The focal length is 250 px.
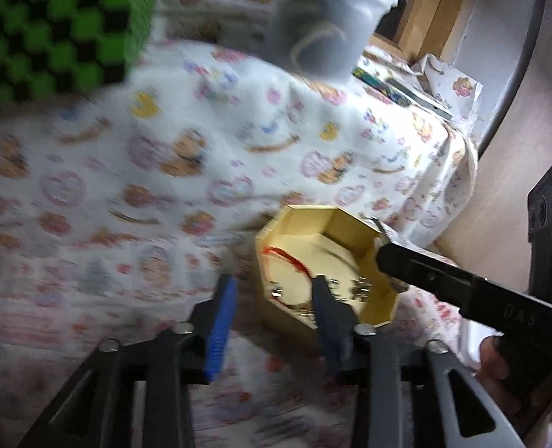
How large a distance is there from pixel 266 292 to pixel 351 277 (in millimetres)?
102

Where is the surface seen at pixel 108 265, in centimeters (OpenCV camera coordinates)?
(-13.4, 3.4, 16.8)

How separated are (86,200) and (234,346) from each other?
0.152 m

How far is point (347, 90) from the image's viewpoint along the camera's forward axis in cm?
16.8

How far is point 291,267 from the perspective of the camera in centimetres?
21.9

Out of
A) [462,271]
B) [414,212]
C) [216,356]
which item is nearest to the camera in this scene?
[216,356]

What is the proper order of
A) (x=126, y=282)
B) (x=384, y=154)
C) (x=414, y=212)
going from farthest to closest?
(x=414, y=212), (x=384, y=154), (x=126, y=282)

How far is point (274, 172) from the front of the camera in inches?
7.64

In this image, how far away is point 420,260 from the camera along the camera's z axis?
0.408 ft

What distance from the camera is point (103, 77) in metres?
0.078

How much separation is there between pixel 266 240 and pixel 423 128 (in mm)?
188

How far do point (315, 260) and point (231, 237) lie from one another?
8.1 centimetres

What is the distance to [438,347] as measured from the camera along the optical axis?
0.063m

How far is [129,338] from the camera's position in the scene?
13.9 centimetres

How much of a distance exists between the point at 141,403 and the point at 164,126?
0.172m

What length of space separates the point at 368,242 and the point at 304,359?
0.125 m

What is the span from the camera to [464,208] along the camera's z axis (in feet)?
1.020

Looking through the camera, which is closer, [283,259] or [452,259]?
[283,259]

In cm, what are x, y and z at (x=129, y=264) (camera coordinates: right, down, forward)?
(-11.8, 3.4, 17.6)

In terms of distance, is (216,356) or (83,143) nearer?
(216,356)

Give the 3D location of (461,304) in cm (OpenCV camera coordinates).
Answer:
(8.9, 3.9, 9.2)

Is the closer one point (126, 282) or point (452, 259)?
point (126, 282)

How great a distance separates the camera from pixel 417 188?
11.37 inches
